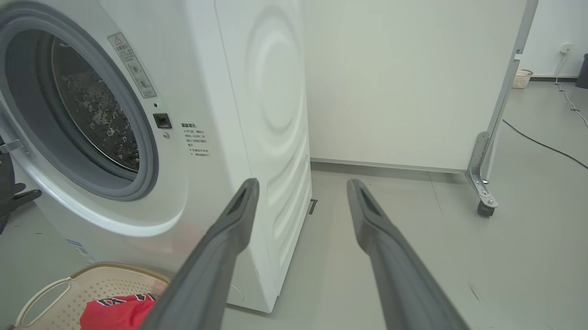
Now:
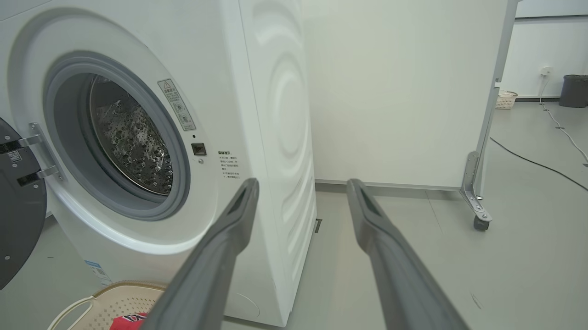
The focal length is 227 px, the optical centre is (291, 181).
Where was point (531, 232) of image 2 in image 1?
[538, 220]
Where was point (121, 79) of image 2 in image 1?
[68, 35]
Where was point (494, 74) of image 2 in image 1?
[516, 45]
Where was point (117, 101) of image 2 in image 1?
[84, 68]
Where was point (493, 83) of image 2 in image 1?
[513, 55]
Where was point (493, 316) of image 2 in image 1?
[490, 309]
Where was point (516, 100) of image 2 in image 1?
[531, 79]
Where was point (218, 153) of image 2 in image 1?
[182, 125]
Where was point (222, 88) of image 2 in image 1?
[178, 42]
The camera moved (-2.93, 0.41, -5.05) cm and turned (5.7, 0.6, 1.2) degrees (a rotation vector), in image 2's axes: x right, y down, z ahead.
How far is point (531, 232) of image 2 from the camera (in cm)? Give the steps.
In image 1: (538, 220)
Lens distortion: too large to triangulate
Estimated depth ≈ 71.5 cm
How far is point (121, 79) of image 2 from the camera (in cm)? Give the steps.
In image 1: (68, 35)
Lens distortion: too large to triangulate
Estimated depth ≈ 32.5 cm
